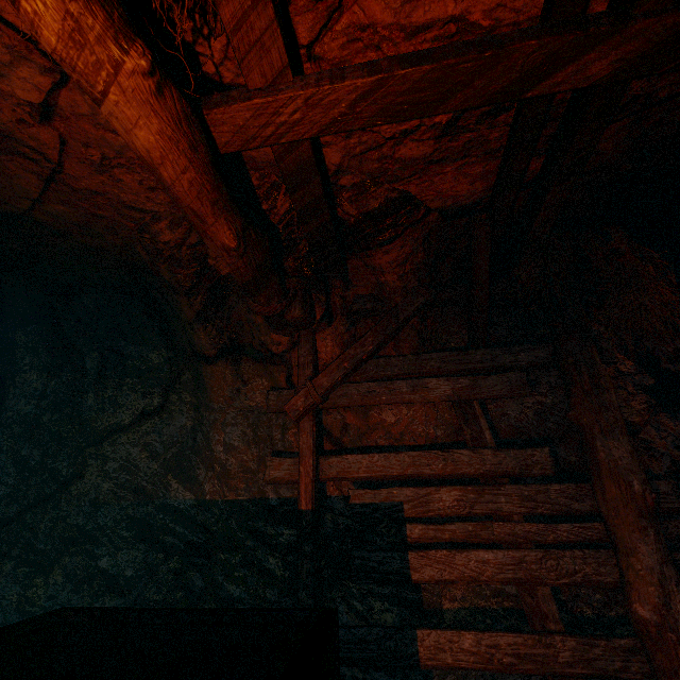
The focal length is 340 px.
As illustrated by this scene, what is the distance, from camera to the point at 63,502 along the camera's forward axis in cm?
408

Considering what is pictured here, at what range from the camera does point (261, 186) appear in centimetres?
304

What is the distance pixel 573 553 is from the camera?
2709mm

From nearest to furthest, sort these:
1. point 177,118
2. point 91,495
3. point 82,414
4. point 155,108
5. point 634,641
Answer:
1. point 155,108
2. point 177,118
3. point 634,641
4. point 91,495
5. point 82,414

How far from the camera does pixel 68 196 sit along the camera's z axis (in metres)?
2.94

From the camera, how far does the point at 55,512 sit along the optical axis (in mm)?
4039

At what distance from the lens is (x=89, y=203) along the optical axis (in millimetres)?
3018

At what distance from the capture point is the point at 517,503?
2.91 metres

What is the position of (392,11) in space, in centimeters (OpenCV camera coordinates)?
(30, -186, 192)

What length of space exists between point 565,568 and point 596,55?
343 cm

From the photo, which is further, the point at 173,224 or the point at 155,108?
the point at 173,224

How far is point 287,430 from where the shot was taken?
3795 mm

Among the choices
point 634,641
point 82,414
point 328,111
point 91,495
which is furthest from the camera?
point 82,414

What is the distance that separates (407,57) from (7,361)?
22.7 feet

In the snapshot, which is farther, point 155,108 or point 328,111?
point 328,111

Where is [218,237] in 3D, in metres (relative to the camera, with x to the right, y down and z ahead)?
(-0.84, -0.71, 2.36)

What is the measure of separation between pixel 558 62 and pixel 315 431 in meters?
3.10

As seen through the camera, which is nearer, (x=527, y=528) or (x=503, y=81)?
(x=503, y=81)

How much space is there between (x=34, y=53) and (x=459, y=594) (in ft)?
17.5

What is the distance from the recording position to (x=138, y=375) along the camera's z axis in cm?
455

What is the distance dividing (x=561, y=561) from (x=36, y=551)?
17.6ft

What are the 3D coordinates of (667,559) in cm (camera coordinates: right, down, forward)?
(233, 156, 241)

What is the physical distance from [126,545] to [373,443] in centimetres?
309
